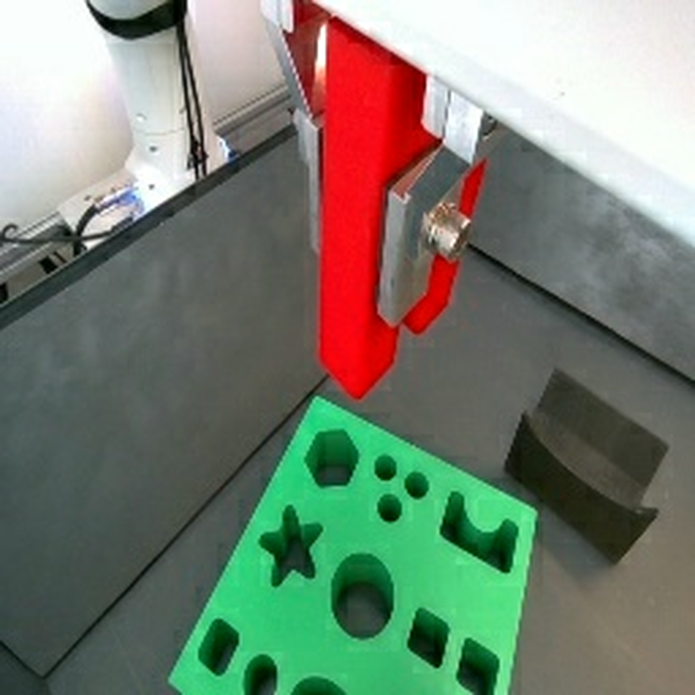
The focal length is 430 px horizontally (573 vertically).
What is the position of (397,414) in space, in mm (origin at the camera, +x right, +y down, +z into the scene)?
(69, 56, 502)

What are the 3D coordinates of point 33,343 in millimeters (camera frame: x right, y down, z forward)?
(-271, -5, 374)

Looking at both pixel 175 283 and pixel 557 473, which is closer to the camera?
pixel 557 473

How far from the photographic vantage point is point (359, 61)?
0.102m

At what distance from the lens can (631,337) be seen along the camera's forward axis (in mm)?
534

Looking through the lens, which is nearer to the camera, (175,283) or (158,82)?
(175,283)

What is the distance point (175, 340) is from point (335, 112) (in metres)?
0.364

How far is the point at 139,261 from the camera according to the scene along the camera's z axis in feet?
1.391

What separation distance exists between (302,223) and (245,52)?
59.4cm

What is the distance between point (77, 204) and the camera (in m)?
0.723

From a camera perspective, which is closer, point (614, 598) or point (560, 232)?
point (614, 598)

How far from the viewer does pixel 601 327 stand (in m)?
0.561

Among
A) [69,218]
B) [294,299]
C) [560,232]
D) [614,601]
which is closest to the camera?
[614,601]

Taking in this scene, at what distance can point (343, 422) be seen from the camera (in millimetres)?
438

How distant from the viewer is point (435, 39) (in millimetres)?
79

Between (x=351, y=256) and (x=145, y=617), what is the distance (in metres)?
0.379

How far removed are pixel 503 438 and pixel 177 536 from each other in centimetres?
36.1

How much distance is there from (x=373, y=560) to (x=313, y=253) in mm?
281

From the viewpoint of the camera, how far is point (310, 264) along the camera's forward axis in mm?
521

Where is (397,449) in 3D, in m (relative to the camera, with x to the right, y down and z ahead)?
(0.057, 0.073, 0.419)

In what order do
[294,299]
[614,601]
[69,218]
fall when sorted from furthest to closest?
[69,218] → [294,299] → [614,601]

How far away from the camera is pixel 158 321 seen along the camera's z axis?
16.91 inches

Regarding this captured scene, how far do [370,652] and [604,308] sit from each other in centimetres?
44.9
